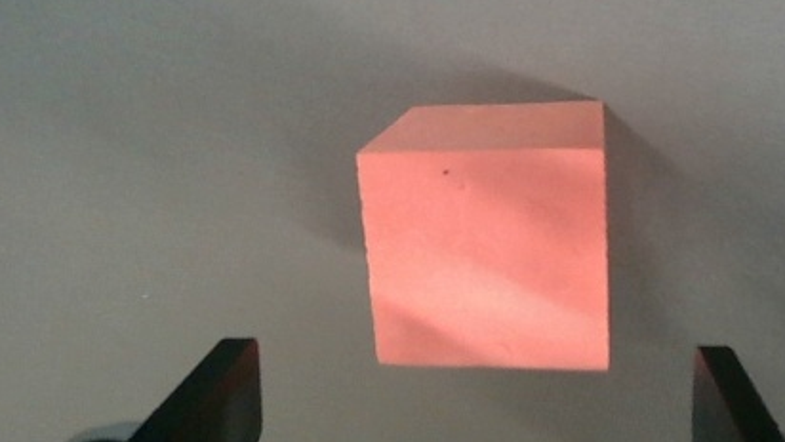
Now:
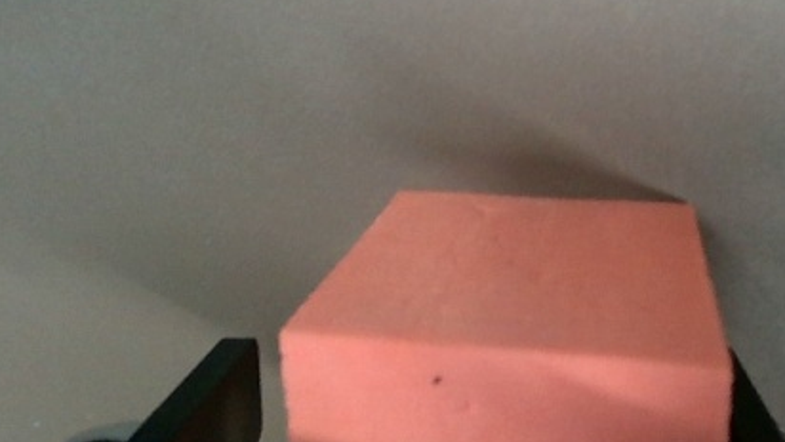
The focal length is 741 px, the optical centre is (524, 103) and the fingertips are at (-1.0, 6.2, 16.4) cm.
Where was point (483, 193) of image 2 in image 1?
[465, 104]
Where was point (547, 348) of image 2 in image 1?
[507, 148]
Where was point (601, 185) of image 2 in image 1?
[540, 94]
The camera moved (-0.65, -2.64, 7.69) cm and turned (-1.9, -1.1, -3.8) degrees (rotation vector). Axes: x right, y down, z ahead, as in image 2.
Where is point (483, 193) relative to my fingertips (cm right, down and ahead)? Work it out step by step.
In image 1: (465, 104)
Lens distortion: small
Without the rotation = (465, 104) rotated by (1.9, 1.1, 3.8) degrees = (480, 76)
Shift in y = 76 - 193 = -117 px
Pixels from centre = 76 - 103 = -27 px
Depth = (focal length * move down - pixels from centre * move ahead) / shift = (741 * (-2.64) - (-27) * 7.69) / (-117) = (-1956.24 - (-207.63)) / (-117) = -1748.61 / (-117) = 14.9 cm
Right of the camera = (x - centre x) * depth / focal length = (483 - 524) * 14.9 / 741 = -0.8 cm
Down from the camera = (y - centre y) * depth / focal length = (193 - 103) * 14.9 / 741 = 1.8 cm
Offset = (right, down, depth) - fingertips = (-0.8, 1.8, 14.9) - (-1.0, 6.2, 16.4) = (0.2, -4.4, -1.5) cm
Between the fingers? no
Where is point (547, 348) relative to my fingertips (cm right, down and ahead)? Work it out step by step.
In image 1: (507, 148)
Lens distortion: small
Without the rotation = (507, 148) rotated by (1.9, 1.1, 3.8) degrees = (519, 123)
Shift in y = 123 - 348 = -225 px
Pixels from centre = 123 - 103 = 20 px
Depth = (focal length * move down - pixels from centre * move ahead) / shift = (741 * (-2.64) - 20 * 7.69) / (-225) = (-1956.24 - 153.8) / (-225) = -2110.04 / (-225) = 9.4 cm
Right of the camera = (x - centre x) * depth / focal length = (547 - 524) * 9.4 / 741 = 0.3 cm
Down from the camera = (y - centre y) * depth / focal length = (348 - 103) * 9.4 / 741 = 3.1 cm
Offset = (right, down, depth) - fingertips = (0.3, 3.1, 9.4) - (-1.0, 6.2, 16.4) = (1.3, -3.1, -7.0) cm
Between the fingers? no
